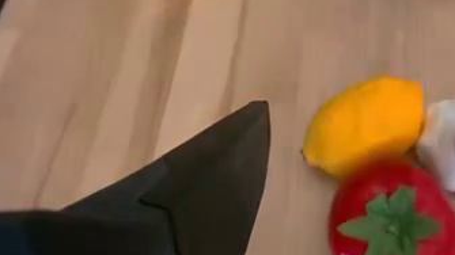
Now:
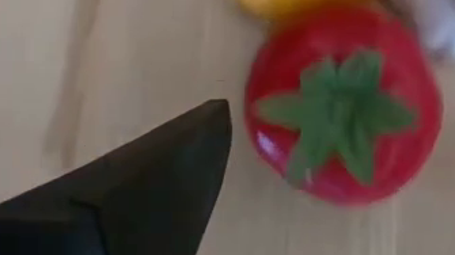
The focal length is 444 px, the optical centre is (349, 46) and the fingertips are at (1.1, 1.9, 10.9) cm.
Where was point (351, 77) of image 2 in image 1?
[397, 205]
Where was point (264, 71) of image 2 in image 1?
[341, 207]
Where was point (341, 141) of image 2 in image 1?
[395, 248]
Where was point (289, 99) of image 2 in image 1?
[360, 222]
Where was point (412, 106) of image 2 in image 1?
[437, 220]
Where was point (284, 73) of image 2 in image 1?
[355, 207]
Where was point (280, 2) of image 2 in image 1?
[346, 163]
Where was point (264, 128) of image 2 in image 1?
[344, 247]
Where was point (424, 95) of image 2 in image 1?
[445, 215]
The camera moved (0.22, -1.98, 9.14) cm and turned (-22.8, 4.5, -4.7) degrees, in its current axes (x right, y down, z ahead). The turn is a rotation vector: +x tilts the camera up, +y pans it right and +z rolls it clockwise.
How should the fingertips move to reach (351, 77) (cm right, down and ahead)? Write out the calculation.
Same point in image 1: (397, 205)
Lens distortion: small
With the camera's turn undone = (397, 205) rotated by (22.8, -4.5, 4.7) degrees = (354, 24)
Disparity in y = 24 - 77 = -53 px
Pixels from centre = 24 - 46 = -22 px
Depth = (focal length · move down - pixels from centre · move ahead) / disparity = (444 · (-1.98) - (-22) · 9.14) / (-53) = (-879.12 - (-201.08)) / (-53) = -678.04 / (-53) = 12.8 cm
Right of the camera = (x - centre x) · depth / focal length = (351 - 349) · 12.8 / 444 = 0.1 cm
Down from the camera = (y - centre y) · depth / focal length = (77 - 46) · 12.8 / 444 = 0.9 cm
Offset = (right, down, depth) - fingertips = (0.1, 0.9, 12.8) - (1.1, 1.9, 10.9) = (-1.0, -1.0, 1.9) cm
Would closing now pinch that exact spot? no
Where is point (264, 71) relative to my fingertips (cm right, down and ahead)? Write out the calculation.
Same point in image 1: (341, 207)
Lens distortion: small
With the camera's turn undone = (341, 207) rotated by (22.8, -4.5, 4.7) degrees = (302, 22)
Disparity in y = 22 - 71 = -49 px
Pixels from centre = 22 - 46 = -24 px
Depth = (focal length · move down - pixels from centre · move ahead) / disparity = (444 · (-1.98) - (-24) · 9.14) / (-49) = (-879.12 - (-219.36)) / (-49) = -659.76 / (-49) = 13.5 cm
Right of the camera = (x - centre x) · depth / focal length = (264 - 349) · 13.5 / 444 = -2.6 cm
Down from the camera = (y - centre y) · depth / focal length = (71 - 46) · 13.5 / 444 = 0.8 cm
Offset = (right, down, depth) - fingertips = (-2.6, 0.8, 13.5) - (1.1, 1.9, 10.9) = (-3.7, -1.1, 2.6) cm
Would closing now pinch that exact spot? no
